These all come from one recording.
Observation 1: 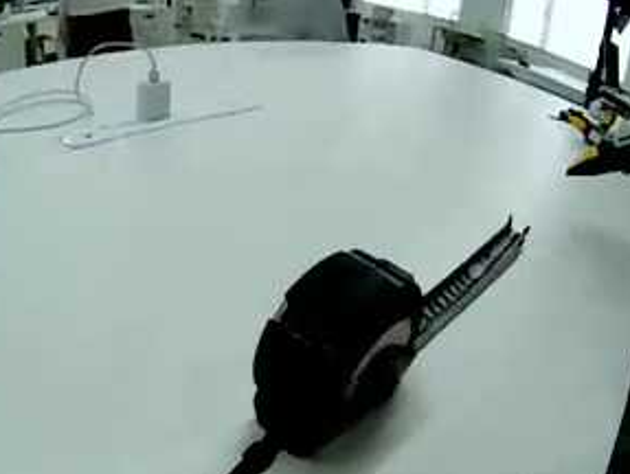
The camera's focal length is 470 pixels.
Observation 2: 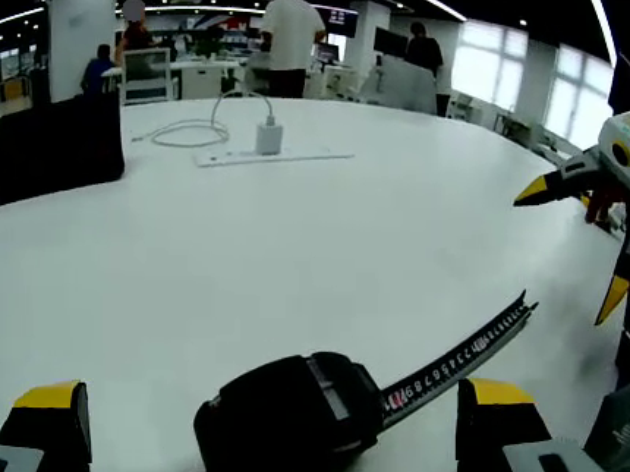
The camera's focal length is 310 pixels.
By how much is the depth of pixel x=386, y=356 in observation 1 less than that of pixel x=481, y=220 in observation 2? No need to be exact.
25 cm
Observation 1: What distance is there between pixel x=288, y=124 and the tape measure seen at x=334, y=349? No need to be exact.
around 50 cm
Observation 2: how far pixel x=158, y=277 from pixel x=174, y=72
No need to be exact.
around 329 cm
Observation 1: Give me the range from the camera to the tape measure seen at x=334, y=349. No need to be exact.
around 18 cm
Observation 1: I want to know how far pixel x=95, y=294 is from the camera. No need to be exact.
around 28 cm
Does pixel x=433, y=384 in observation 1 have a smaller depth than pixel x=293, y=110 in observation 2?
yep
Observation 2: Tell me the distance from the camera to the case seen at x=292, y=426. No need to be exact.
around 10 cm
